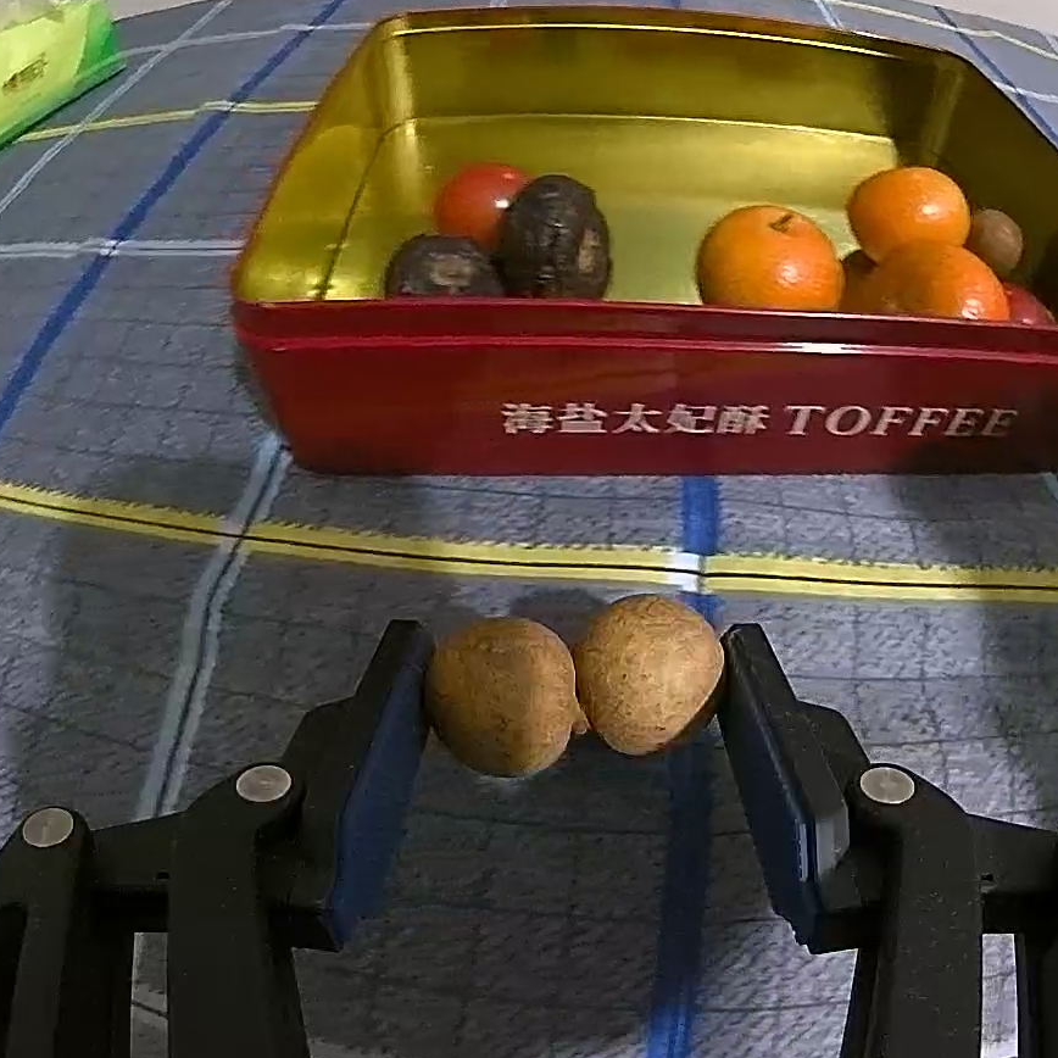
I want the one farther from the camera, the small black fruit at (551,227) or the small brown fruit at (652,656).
the small black fruit
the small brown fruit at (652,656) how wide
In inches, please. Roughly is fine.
Around 1 in, I'd say.
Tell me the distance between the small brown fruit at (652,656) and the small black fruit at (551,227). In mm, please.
Estimated: 114 mm.
